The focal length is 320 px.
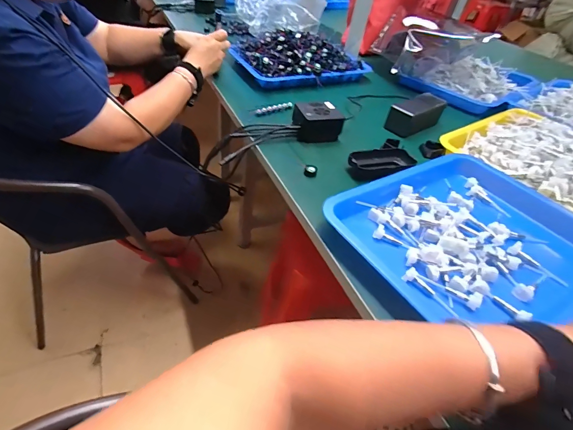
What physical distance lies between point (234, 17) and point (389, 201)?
1.06 meters

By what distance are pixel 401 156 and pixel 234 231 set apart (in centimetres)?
92.3

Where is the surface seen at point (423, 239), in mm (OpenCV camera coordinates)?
(177, 32, 448)

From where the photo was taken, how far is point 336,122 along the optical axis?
23.83 inches

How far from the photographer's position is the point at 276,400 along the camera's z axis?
17.5 centimetres

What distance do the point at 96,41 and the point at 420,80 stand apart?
2.767 feet

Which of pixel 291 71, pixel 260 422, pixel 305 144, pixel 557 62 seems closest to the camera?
pixel 260 422

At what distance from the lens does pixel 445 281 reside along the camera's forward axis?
40.5 centimetres

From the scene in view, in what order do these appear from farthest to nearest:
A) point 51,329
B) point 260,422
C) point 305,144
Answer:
point 51,329 > point 305,144 > point 260,422

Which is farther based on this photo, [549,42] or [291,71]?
[549,42]

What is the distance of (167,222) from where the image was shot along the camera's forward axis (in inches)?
34.32

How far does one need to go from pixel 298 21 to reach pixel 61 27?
2.534 ft

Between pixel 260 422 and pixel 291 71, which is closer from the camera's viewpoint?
pixel 260 422

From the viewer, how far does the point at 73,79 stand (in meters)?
0.53

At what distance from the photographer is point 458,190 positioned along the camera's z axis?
21.47 inches

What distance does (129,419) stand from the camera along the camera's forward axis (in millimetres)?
149

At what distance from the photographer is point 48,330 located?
3.455 feet

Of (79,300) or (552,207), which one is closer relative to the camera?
(552,207)

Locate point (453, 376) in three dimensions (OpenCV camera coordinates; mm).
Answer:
(104, 102, 218)

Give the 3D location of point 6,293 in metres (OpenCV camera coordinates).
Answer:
(-1.100, 0.307, 1.137)

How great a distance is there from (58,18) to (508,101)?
1022mm

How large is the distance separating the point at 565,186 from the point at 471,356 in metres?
0.46

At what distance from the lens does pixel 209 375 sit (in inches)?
6.94
